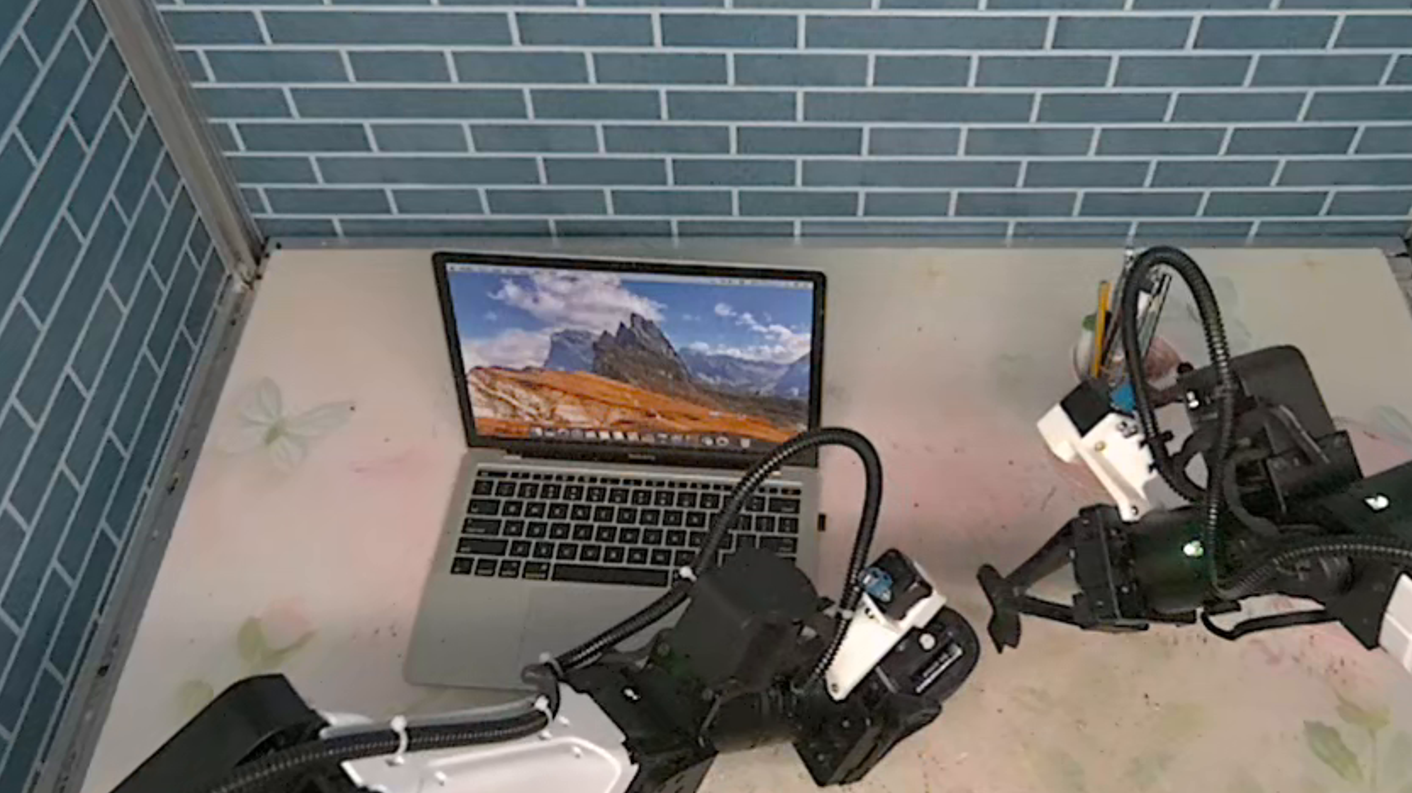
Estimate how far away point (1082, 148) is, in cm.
118.5
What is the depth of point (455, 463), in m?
1.070
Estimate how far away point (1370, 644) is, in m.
0.579
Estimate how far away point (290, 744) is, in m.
0.497
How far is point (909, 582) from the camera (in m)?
0.740
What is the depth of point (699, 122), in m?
1.165
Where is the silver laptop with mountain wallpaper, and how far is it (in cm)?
(602, 424), 103.6 cm
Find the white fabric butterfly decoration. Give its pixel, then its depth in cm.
(258, 399), 111.5 cm
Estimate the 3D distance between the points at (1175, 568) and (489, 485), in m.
0.593
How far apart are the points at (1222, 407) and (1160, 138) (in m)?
0.592
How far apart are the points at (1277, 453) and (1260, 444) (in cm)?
1.1
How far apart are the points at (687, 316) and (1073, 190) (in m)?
0.462
